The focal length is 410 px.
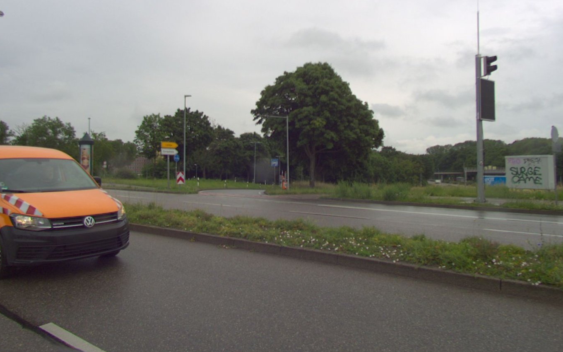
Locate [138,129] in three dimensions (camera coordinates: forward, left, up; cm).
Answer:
(7183, 2555, 800)

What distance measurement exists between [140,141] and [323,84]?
1685 inches

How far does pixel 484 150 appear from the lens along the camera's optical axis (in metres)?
17.8

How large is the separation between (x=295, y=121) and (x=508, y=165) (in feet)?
60.3

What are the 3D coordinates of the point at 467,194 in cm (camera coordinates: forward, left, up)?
(2330, -1010, -92)

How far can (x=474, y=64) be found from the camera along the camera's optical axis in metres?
17.8

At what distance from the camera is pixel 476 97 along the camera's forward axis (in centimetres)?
1753

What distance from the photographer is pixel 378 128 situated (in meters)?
41.7

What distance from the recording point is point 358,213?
1418 cm

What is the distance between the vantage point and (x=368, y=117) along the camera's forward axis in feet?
126

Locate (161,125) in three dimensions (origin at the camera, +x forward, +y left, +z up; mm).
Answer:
(71753, 21341, 8622)

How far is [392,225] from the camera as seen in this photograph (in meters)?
10.5

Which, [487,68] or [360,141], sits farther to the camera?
[360,141]

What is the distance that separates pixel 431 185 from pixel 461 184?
79.4 inches

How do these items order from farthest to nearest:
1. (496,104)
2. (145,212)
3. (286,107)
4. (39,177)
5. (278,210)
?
(286,107) → (496,104) → (278,210) → (145,212) → (39,177)

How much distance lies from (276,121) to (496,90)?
22.9 meters

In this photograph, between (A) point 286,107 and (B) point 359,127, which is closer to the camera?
(B) point 359,127

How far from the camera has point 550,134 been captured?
1579 centimetres

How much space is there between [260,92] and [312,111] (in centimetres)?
884

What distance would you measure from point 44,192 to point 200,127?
72776 millimetres

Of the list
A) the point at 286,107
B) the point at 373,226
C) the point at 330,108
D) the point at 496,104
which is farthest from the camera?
the point at 286,107

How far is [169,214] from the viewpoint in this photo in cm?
957

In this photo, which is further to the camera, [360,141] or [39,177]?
[360,141]
